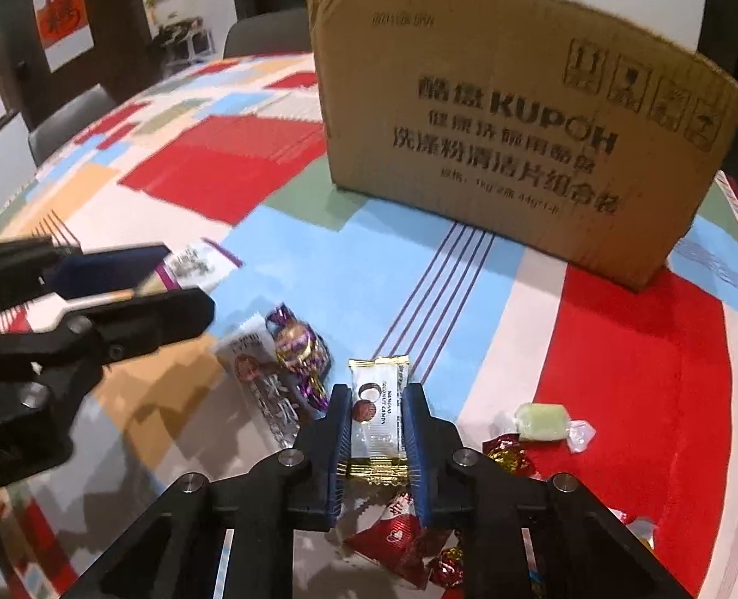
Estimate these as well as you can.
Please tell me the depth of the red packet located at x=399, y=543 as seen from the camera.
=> The camera is 9.4 centimeters from the red packet located at x=399, y=543.
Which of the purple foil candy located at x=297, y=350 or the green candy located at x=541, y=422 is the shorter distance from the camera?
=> The green candy, I think.
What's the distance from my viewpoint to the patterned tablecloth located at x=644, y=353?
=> Its depth is about 14.3 centimeters.
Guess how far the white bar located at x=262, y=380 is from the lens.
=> 13.7 centimeters.
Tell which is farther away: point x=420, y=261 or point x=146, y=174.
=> Point x=146, y=174, I'd say.
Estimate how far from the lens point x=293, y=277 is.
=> It's roughly 19.1 centimeters from the lens.
